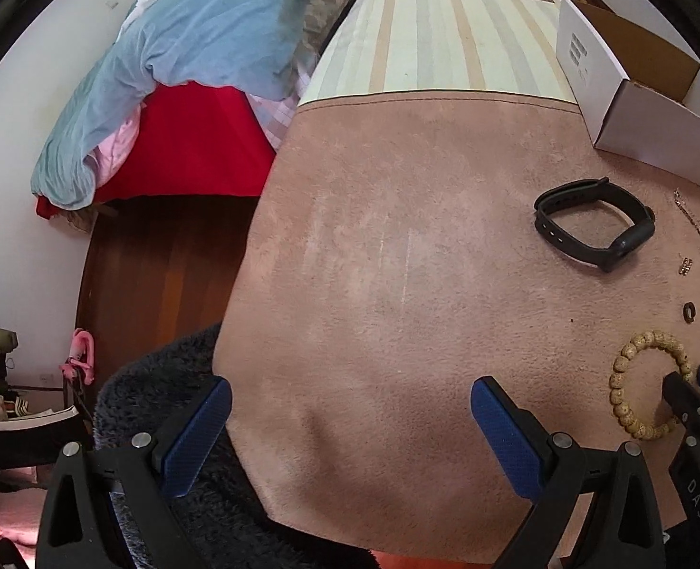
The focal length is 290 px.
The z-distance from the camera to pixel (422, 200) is 6.5 in.
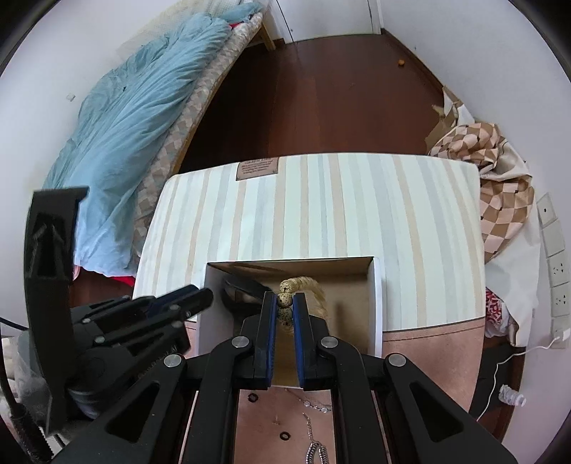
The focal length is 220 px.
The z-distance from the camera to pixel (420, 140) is 29.8 in.
